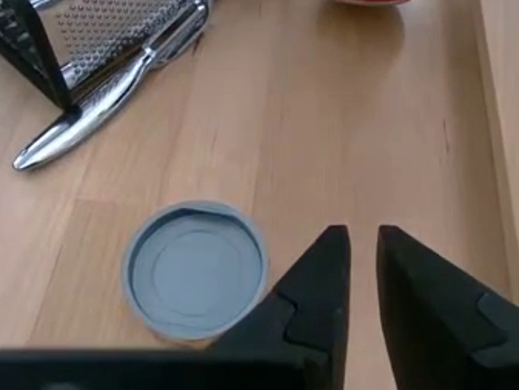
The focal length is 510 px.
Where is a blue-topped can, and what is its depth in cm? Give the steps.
Location: (194, 272)
Edge pixels: (139, 315), (251, 225)
Apparent size = √((251 - 139)² + (315 - 225)²) = 144 px
Real size ≈ 6.2 cm
Distance = focal length · real size / apparent size = 510 · 6.2 / 144 = 22.0 cm
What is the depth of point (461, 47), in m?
0.358
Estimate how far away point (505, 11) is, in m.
0.311
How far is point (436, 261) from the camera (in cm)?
8.9
